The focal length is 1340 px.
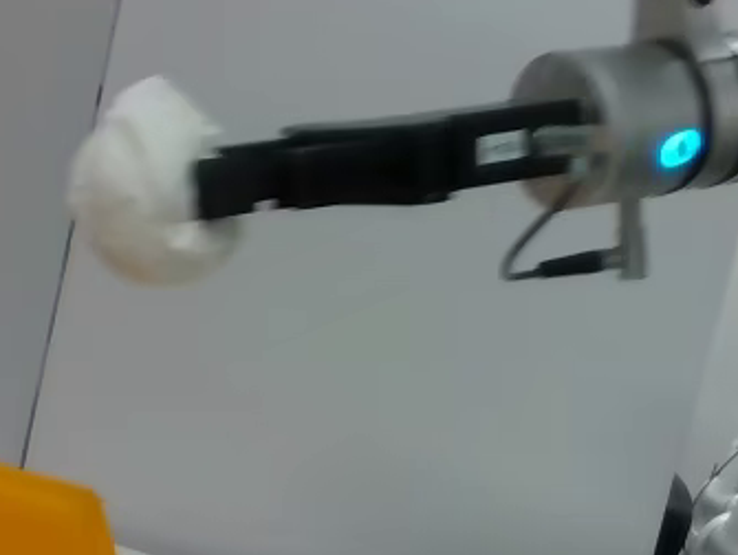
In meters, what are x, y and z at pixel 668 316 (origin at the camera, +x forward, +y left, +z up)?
(0.818, -0.177, -0.023)

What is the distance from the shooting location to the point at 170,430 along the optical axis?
851mm

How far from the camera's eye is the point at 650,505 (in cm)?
82.5

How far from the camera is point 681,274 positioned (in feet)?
2.680

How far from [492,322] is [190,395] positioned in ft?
0.642

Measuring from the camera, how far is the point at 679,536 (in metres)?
1.927

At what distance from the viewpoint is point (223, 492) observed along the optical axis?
2.785 feet

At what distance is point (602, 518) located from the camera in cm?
82.7

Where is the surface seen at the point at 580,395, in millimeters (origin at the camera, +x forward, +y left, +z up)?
(825, -127, -72)

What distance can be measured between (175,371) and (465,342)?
0.185 m

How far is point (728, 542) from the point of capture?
72.14 inches

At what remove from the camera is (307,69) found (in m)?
0.834

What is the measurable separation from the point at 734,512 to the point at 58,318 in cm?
124.5

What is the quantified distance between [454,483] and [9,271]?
0.301 meters
